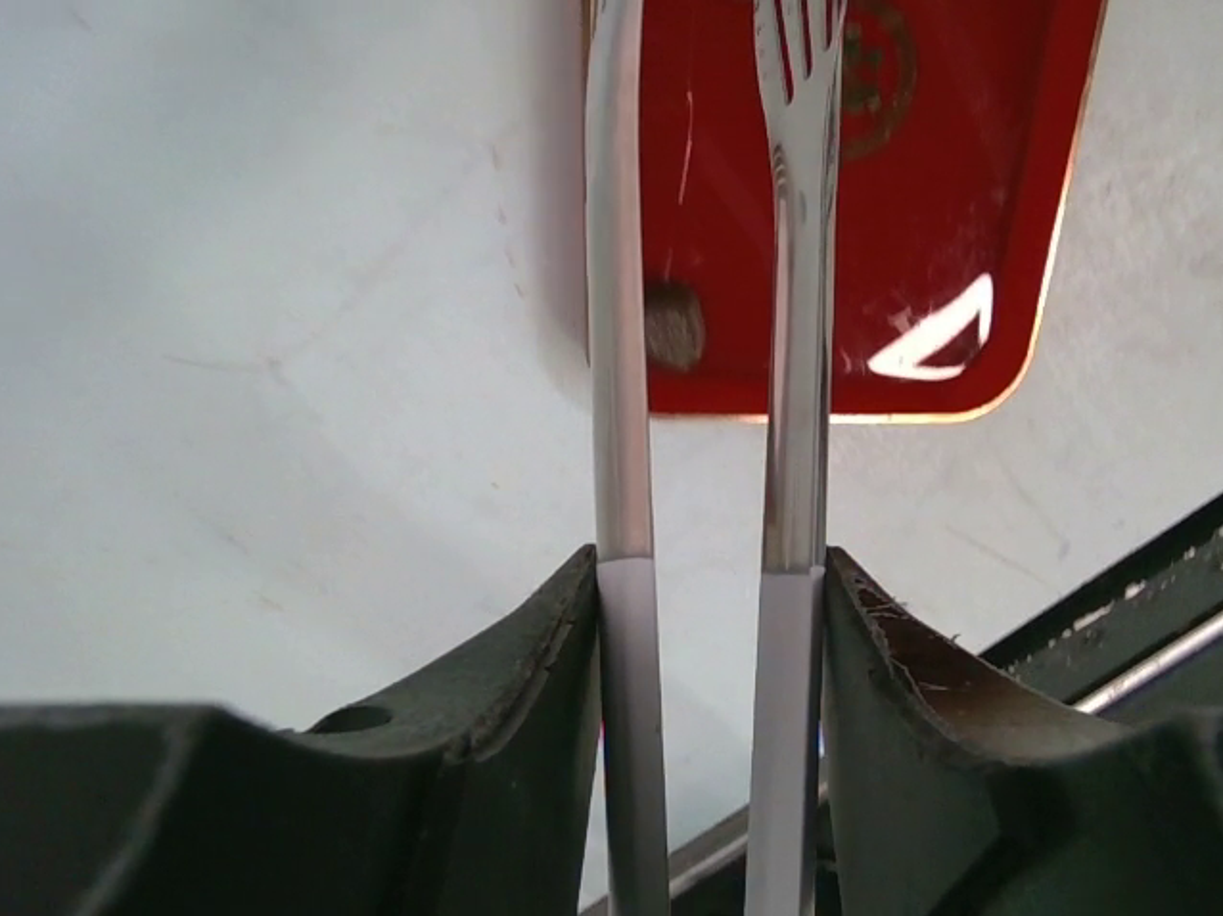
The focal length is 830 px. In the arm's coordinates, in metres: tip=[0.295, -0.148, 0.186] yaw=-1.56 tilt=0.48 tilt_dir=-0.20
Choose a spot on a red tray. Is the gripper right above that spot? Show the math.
Red tray: at (967, 68)
Spot straight below the gripper: (669, 330)
Gap right in the picture ~ 0.107 m
Gap up in the picture ~ 0.086 m
Picture right, in the arm's axes = (cos(yaw), sin(yaw)) = (cos(-1.56), sin(-1.56)) = (0.011, -1.000)
Picture up, in the arm's axes = (-sin(yaw), cos(yaw)) = (1.000, 0.011)
Move = gap right * picture right + gap up * picture up = 0.107 * (0.011, -1.000) + 0.086 * (1.000, 0.011) = (0.087, -0.106) m
Goal = tip + move = (0.295, -0.148) + (0.087, -0.106) = (0.382, -0.254) m
Distance to move = sqrt(0.087**2 + (-0.106)**2) = 0.137 m
Lined up (within 0.02 m)? 0.137 >= 0.02, so no
